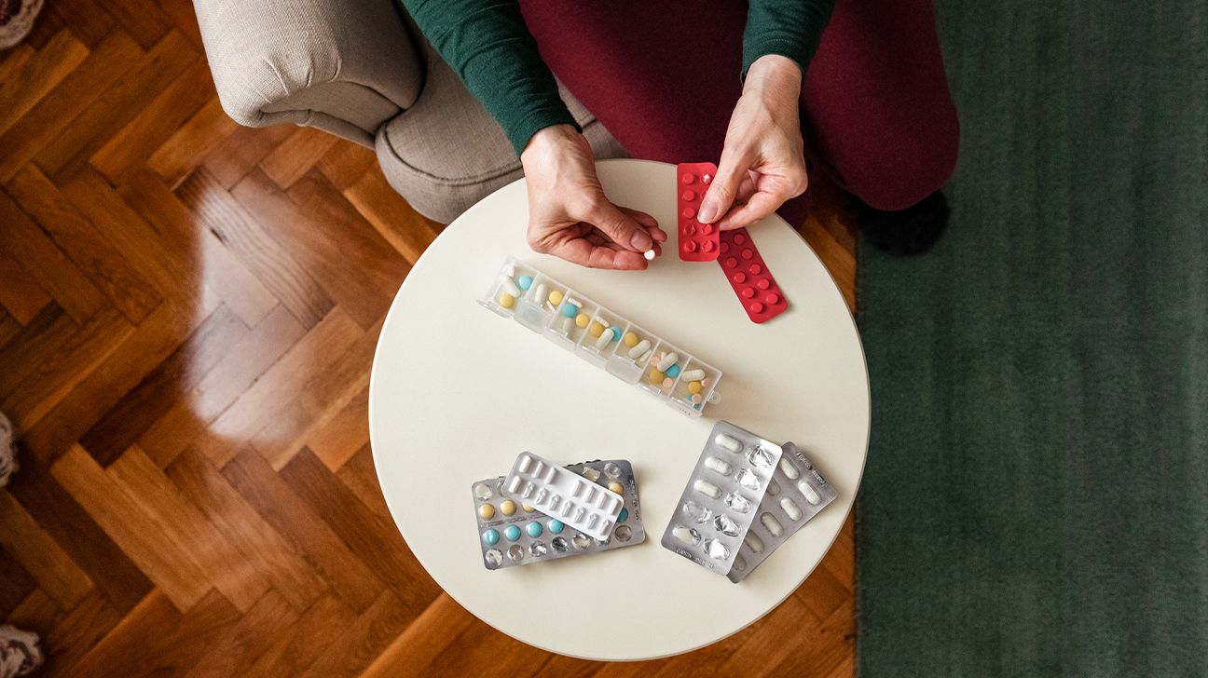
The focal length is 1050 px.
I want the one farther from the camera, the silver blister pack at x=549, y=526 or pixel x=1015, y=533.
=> Pixel x=1015, y=533 sits farther back.
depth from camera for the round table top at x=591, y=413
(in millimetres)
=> 802 millimetres or so.
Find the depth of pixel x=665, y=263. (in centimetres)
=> It's 81.1 centimetres away.
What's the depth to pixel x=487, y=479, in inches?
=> Roughly 31.4 inches from the viewpoint.
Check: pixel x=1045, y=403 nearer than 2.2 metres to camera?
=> yes
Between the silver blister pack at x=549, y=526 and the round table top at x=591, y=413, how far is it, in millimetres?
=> They're about 90 millimetres apart.
